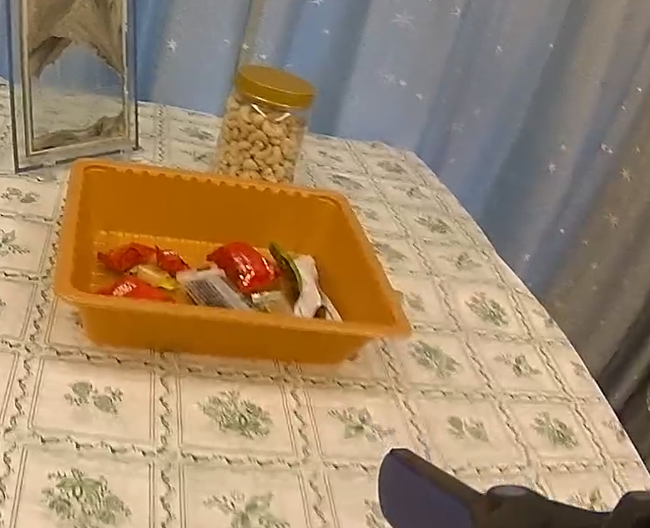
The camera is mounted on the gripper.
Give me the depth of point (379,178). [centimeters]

about 91.0 cm

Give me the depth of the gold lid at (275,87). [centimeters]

about 68.0 cm

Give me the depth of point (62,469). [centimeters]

about 34.7 cm

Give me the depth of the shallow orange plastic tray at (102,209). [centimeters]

about 56.3 cm

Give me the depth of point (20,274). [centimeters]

about 48.3 cm

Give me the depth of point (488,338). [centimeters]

about 64.0 cm

